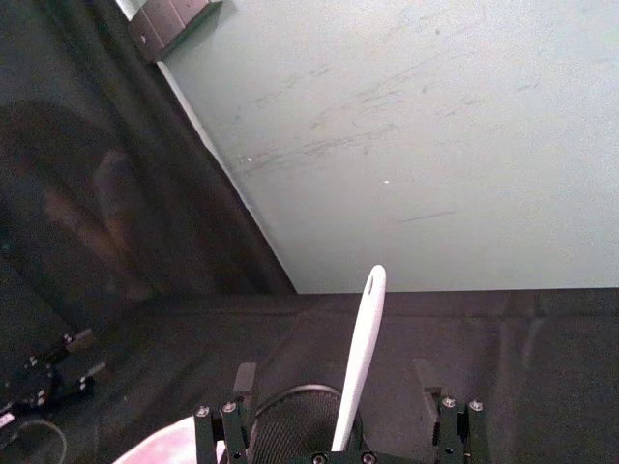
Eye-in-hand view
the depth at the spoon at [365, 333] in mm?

186 mm.

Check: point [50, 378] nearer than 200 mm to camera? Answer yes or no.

No.

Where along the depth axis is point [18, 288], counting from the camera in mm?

789 mm.

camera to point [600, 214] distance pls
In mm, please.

587 mm.

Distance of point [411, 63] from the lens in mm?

611 mm.

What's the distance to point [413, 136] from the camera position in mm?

676 mm.

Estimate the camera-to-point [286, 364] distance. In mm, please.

451 mm.

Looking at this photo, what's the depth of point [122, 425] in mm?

497 mm.

